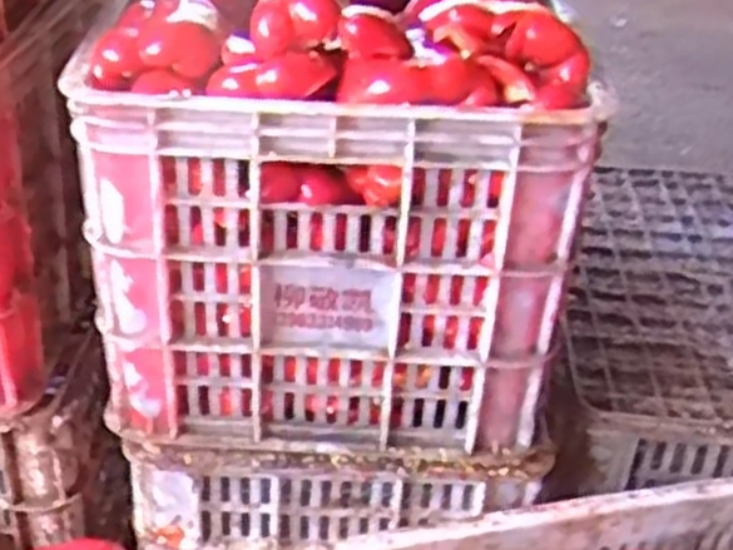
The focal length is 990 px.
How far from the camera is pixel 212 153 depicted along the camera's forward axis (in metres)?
0.632

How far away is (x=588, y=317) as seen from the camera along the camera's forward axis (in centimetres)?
97.9

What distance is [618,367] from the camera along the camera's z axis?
0.913m

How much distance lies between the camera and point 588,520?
739 millimetres

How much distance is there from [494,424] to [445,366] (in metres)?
0.072

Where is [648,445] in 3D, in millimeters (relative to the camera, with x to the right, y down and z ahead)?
(235, 143, 846)

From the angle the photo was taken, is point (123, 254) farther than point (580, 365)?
No

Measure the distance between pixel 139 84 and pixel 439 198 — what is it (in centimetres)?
20.9

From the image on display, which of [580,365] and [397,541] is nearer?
[397,541]

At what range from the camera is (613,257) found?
1084 millimetres

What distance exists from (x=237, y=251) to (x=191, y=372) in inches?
4.80

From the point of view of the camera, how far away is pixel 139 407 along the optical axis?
0.754m

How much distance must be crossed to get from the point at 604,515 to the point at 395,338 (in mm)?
206

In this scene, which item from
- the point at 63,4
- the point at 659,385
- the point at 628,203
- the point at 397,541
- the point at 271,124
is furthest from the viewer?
the point at 628,203

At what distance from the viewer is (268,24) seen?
0.637 m

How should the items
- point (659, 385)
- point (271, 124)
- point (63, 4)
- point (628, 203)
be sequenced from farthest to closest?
point (628, 203), point (659, 385), point (63, 4), point (271, 124)

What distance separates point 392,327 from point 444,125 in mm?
161

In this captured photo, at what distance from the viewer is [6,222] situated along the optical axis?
2.323ft

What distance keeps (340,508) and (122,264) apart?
10.77 inches

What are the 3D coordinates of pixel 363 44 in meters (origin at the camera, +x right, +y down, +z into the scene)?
(-0.002, -0.144, 0.626)

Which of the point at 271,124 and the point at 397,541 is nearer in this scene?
the point at 271,124

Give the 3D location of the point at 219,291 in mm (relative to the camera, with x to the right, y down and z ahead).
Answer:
(-104, 12, 694)

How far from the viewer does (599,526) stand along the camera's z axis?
74.4cm
